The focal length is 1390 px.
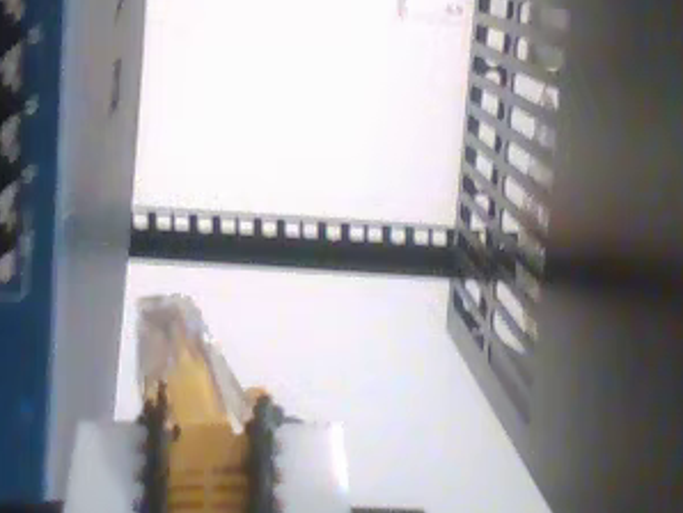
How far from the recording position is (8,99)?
269 mm

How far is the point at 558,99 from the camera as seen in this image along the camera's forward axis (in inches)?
20.02

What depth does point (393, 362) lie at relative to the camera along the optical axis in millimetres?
1476

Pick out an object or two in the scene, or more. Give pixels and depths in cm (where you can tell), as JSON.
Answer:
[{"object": "clear plug", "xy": [170, 344]}, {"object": "blue network switch", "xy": [79, 65], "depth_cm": 28.6}, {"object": "orange-yellow cable", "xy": [200, 511]}]

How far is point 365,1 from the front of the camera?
2.875 m

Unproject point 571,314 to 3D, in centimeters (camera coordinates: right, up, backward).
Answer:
(7.6, -1.9, -47.7)

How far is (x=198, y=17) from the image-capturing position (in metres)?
2.851

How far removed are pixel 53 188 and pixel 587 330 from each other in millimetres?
230

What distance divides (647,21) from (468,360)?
0.901ft

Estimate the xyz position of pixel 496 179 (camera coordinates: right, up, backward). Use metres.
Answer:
(0.067, 0.034, -0.614)

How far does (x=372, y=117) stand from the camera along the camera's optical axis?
2905mm

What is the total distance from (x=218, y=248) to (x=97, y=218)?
2.183 ft

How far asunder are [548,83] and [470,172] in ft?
0.500

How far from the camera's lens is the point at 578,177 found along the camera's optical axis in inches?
18.66

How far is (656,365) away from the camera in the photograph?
0.386 metres
